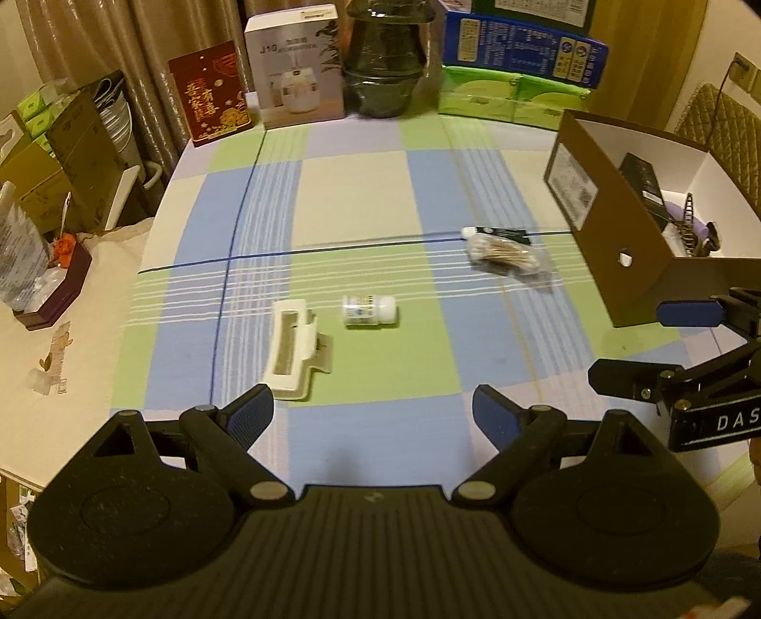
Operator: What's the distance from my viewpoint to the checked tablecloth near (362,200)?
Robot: About 420 mm from the camera.
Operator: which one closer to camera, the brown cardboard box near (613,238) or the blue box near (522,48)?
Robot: The brown cardboard box is closest.
